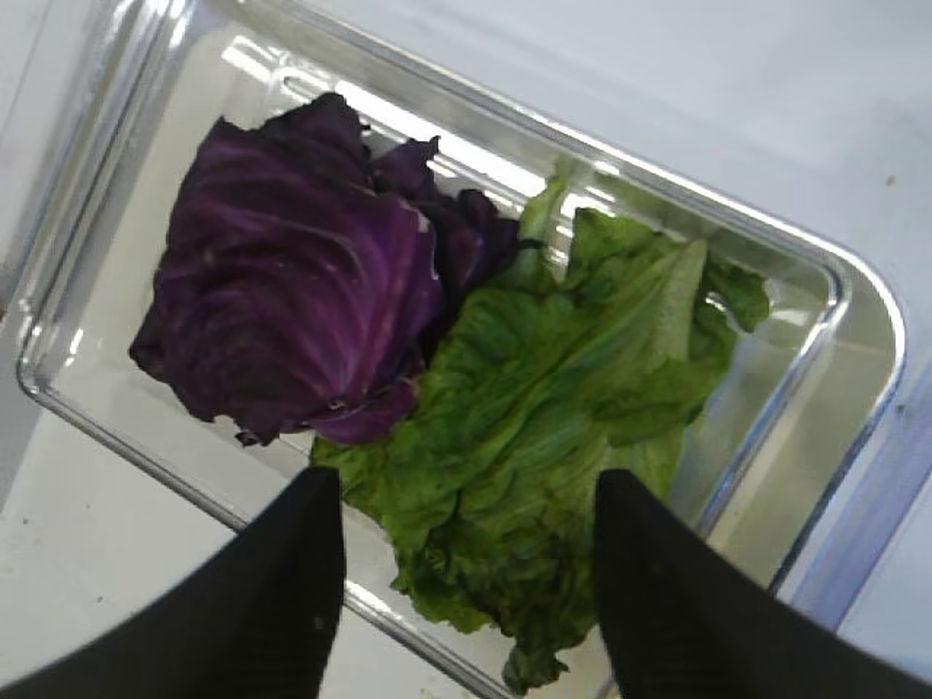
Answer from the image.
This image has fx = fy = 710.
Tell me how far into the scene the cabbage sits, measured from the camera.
Approx. 20.1 cm
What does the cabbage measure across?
Approx. 9.0 cm
